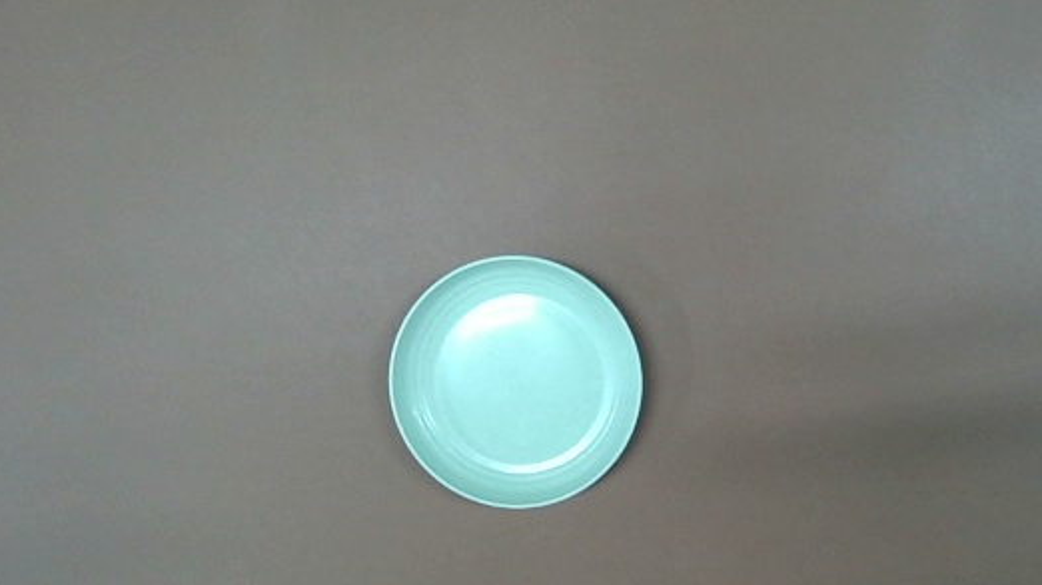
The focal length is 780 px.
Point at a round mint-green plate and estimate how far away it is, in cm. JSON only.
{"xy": [518, 372], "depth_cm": 62.7}
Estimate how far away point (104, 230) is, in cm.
63.3
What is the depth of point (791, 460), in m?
0.630
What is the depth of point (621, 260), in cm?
61.9
